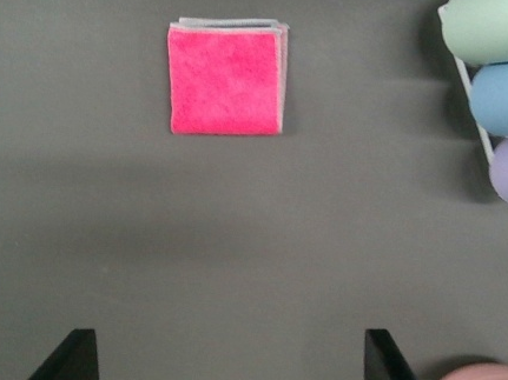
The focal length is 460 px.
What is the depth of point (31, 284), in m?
0.569
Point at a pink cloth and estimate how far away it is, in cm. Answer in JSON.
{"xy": [226, 61], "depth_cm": 47.9}
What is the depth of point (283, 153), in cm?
52.0
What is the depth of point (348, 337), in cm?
57.9
